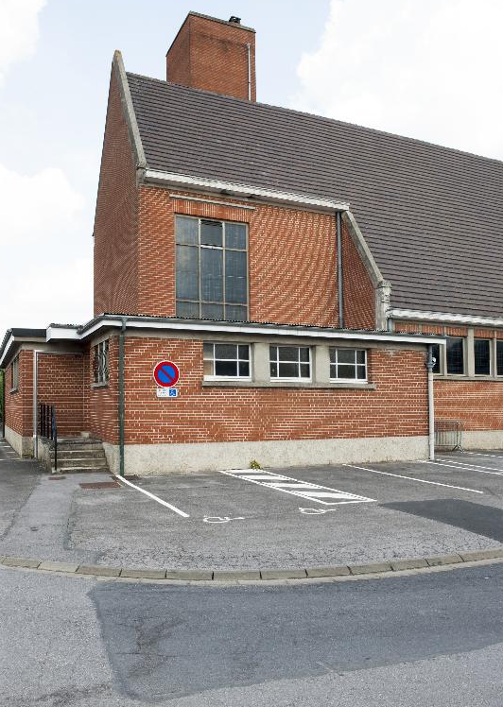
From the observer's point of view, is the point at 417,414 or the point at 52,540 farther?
the point at 417,414

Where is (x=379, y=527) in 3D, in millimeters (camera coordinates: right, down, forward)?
(1806, 2460, 9024)

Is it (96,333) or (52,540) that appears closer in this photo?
(52,540)

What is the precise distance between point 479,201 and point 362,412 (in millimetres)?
16075

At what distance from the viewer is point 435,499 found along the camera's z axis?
11.5 metres

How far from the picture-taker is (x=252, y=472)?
15.3m

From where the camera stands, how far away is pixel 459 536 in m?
8.61

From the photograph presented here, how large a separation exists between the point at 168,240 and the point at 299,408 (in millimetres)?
7213

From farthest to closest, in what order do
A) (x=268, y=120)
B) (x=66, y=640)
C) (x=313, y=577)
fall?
(x=268, y=120) > (x=313, y=577) > (x=66, y=640)

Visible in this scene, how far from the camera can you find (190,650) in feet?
15.7

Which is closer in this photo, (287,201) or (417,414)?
(417,414)

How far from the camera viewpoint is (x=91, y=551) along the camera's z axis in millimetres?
7712

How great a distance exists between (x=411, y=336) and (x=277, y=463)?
214 inches

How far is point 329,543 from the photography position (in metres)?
8.15

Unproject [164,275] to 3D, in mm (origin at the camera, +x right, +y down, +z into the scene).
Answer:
(-2764, -2465, 20169)

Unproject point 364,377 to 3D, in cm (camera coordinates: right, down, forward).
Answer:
(319, 68, 1804)

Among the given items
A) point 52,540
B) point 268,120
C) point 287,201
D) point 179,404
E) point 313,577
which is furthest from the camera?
point 268,120

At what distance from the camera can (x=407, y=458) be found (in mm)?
18277

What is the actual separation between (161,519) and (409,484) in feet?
19.8

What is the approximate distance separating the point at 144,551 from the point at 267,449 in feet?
28.6

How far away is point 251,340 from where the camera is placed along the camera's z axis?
16.3 m

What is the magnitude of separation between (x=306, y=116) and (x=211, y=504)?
21883 millimetres

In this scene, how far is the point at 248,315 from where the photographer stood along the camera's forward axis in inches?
847
